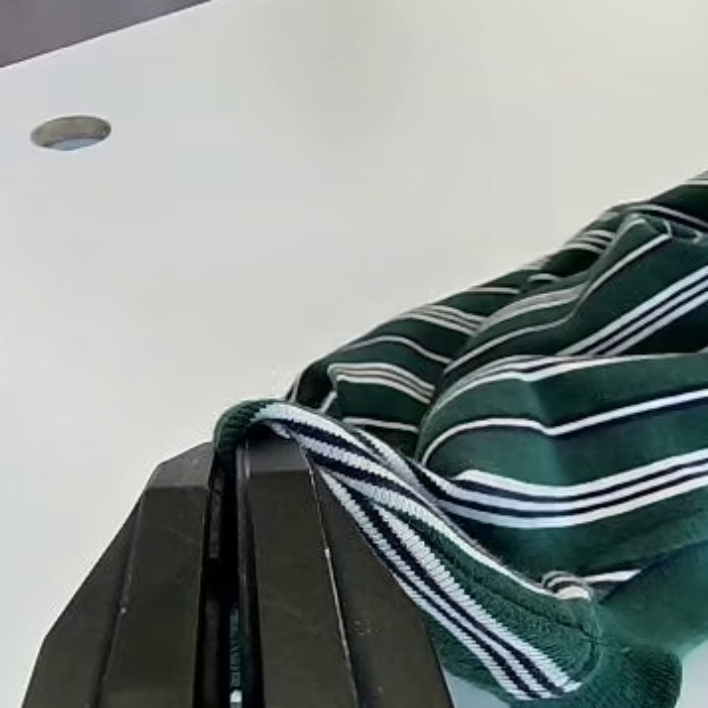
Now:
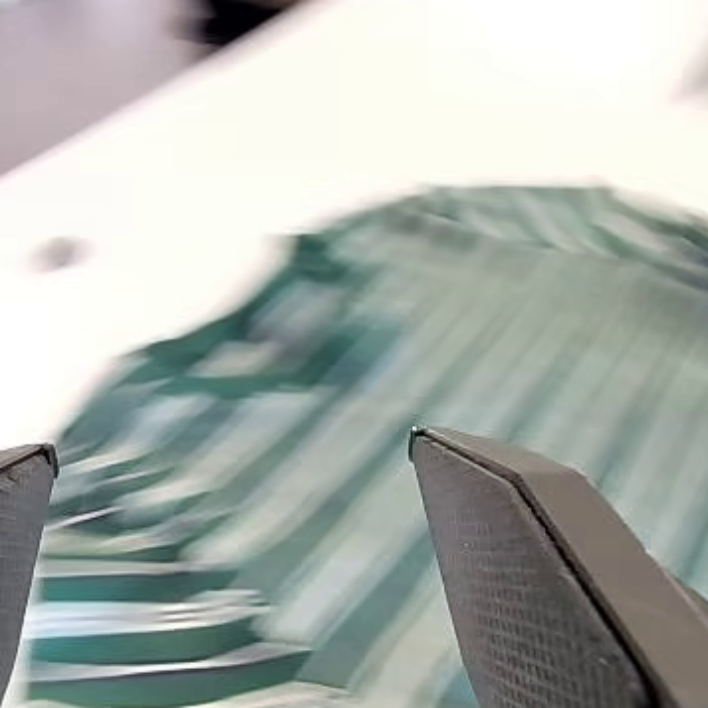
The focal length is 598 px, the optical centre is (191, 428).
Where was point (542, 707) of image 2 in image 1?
on the gripper
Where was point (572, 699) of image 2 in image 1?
on the gripper
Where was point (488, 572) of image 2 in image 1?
on the gripper
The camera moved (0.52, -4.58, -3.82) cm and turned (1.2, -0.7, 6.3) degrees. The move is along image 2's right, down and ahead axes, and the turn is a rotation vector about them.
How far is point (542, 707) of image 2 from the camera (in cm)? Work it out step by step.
Same point in image 1: it moves with the camera, so can't triangulate
Depth by eye ~ 6.4 cm
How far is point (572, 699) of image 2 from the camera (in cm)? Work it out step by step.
Same point in image 1: it moves with the camera, so can't triangulate
Depth by eye ~ 6.0 cm
